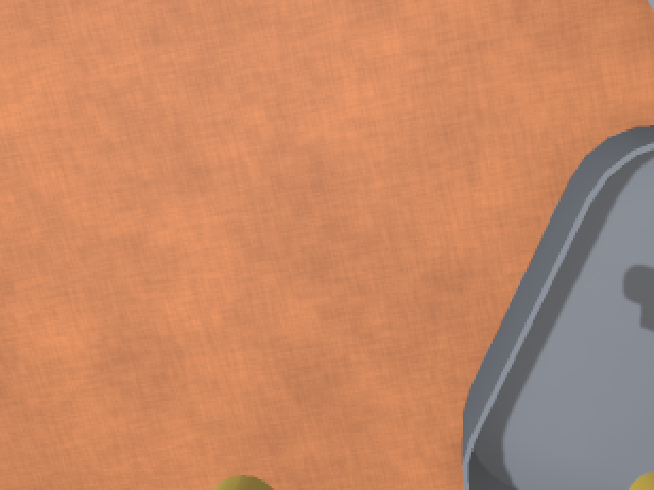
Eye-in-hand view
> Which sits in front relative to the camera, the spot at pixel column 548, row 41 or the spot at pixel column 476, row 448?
spot at pixel column 548, row 41
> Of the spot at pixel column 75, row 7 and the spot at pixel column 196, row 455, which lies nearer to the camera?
spot at pixel column 75, row 7
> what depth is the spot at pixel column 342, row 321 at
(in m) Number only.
0.451
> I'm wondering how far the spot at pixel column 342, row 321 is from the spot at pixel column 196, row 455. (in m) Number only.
0.142
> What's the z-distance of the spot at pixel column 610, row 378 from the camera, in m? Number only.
0.423
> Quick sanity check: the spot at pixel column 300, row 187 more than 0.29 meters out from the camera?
yes
